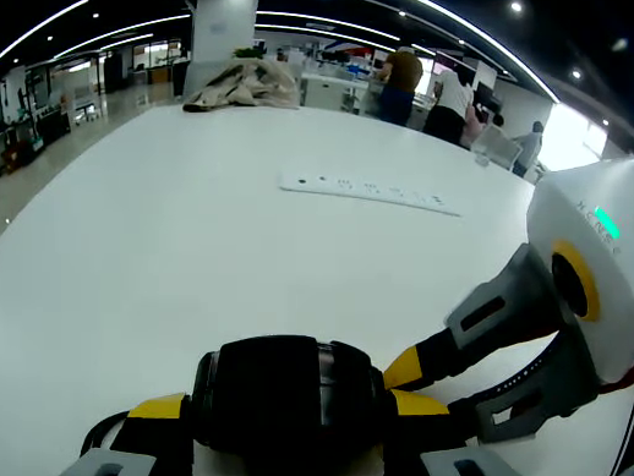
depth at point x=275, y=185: 34 cm
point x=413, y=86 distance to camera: 232 cm
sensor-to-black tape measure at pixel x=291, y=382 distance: 7 cm
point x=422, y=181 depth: 46 cm
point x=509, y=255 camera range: 34 cm
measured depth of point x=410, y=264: 26 cm
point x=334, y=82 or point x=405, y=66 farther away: point x=334, y=82
